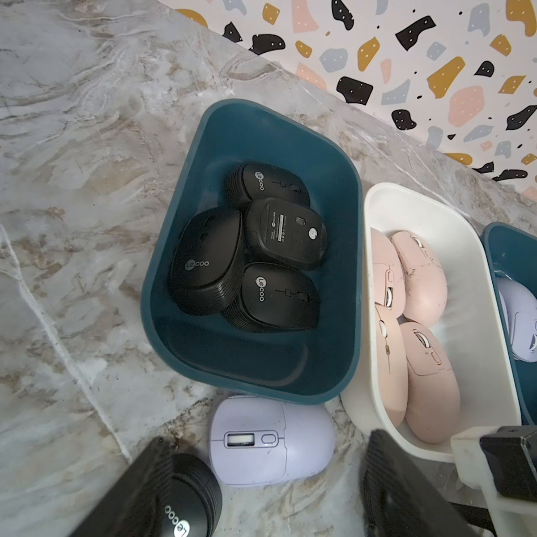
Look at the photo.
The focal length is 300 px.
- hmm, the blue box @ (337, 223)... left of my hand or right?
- Right, judging by the image.
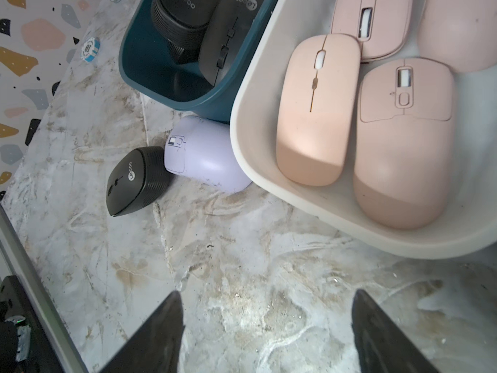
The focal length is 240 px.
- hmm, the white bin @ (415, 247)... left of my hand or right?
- Right, judging by the image.
